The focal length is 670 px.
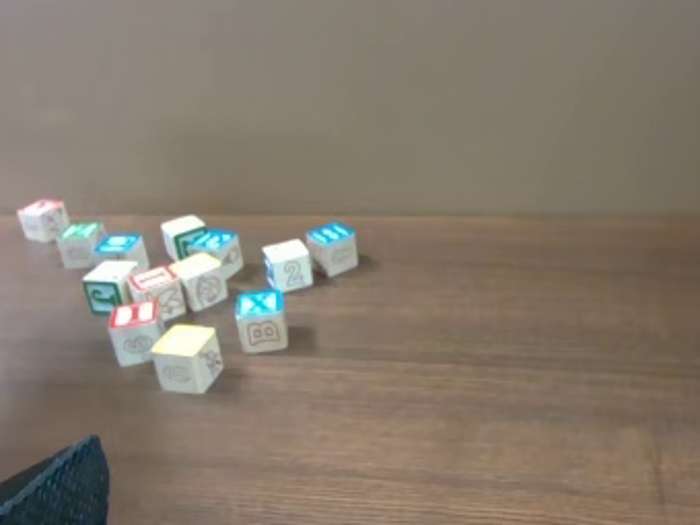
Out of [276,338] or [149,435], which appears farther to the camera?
[276,338]

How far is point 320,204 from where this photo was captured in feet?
2.15

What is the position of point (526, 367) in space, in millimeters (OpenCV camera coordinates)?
(109, 65, 405)

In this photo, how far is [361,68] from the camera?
0.58m

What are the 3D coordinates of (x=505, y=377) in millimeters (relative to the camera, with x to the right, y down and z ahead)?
(95, 70, 399)

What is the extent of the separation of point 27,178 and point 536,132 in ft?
1.68

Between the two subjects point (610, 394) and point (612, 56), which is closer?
point (610, 394)

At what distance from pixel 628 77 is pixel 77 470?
0.54 m

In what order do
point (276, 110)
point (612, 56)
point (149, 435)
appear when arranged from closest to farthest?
point (149, 435) < point (612, 56) < point (276, 110)

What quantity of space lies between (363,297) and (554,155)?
0.22 m

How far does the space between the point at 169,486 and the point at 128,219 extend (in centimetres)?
39.4

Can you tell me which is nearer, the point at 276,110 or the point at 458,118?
the point at 458,118

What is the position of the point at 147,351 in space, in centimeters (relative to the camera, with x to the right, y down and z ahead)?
(-13.0, 5.7, 45.9)

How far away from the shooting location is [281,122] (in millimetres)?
623

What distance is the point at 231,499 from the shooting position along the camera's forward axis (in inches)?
13.51

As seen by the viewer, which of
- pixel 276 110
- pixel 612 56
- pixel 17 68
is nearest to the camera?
pixel 612 56

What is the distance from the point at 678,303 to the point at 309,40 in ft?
1.22

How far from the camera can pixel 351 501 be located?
13.08 inches

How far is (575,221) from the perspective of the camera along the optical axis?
0.58 meters

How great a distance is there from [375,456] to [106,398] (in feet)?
0.58

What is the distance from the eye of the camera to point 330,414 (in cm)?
39.0

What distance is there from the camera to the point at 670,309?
44.0 cm

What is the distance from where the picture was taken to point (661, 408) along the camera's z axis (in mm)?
358
